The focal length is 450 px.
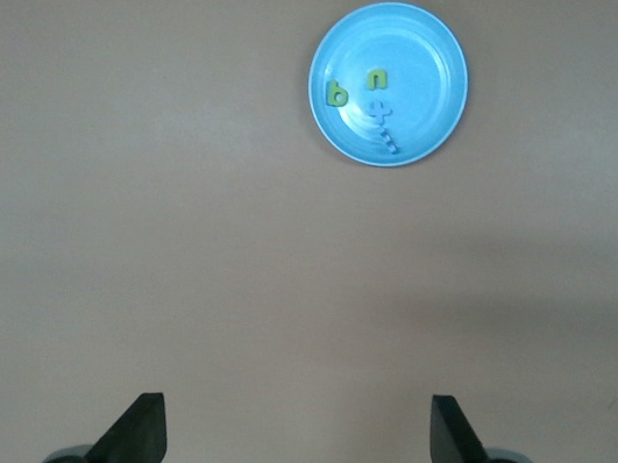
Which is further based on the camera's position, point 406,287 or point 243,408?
point 243,408

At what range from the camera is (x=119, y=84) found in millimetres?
640

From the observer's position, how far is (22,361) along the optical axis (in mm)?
714

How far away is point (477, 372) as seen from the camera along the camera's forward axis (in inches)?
24.77

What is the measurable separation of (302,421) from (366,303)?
211 millimetres

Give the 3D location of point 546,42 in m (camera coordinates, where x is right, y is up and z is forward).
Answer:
(0.301, 0.239, 0.566)

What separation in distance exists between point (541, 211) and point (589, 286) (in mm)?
126

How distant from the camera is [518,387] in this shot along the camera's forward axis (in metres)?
0.625

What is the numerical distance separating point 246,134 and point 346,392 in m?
0.399

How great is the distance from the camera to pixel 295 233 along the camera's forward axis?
63.6 centimetres

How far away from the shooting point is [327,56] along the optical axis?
1.932 ft

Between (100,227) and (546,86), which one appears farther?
(100,227)

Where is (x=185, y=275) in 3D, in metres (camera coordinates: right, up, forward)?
(-0.179, -0.064, 0.663)

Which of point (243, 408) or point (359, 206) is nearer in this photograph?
point (359, 206)

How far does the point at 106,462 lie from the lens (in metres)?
0.114

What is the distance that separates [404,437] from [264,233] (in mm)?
368

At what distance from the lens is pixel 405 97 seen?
59.1 cm
